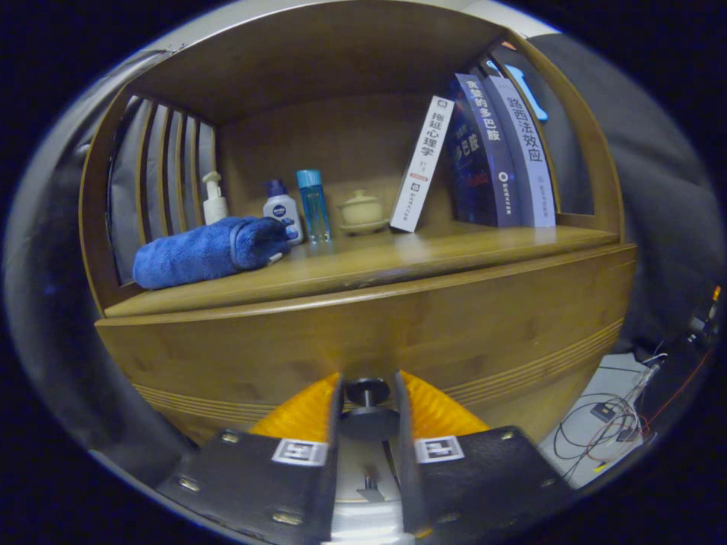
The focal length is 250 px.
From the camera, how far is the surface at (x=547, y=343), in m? It's about 0.147 metres away.
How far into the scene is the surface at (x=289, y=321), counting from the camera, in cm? Somewhere near 13.5 centimetres.
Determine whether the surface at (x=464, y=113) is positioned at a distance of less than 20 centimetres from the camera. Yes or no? no
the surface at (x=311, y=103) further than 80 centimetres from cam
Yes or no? no
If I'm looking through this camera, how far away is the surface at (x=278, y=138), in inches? Maybe 17.1 inches.
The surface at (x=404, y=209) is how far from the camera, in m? It's roughly 0.318 metres from the lens.
